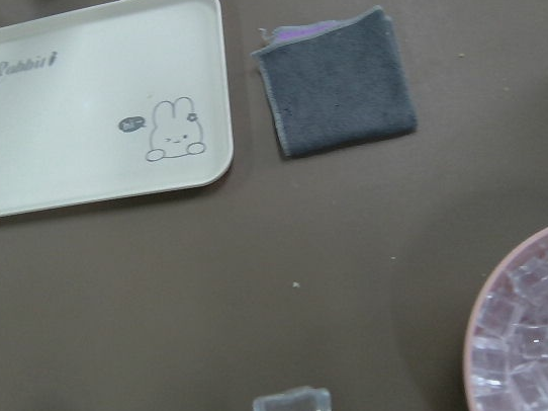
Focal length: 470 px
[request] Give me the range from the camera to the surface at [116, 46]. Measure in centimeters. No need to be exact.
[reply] Around 49 cm.
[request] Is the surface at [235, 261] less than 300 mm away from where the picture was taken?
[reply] No.
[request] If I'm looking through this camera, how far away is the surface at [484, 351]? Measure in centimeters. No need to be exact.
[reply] Around 30 cm.
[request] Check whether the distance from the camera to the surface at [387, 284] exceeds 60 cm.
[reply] No.
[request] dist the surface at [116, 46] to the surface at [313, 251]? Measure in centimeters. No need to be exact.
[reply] Around 30 cm.
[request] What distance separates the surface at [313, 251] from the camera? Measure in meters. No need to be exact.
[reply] Around 0.40 m.
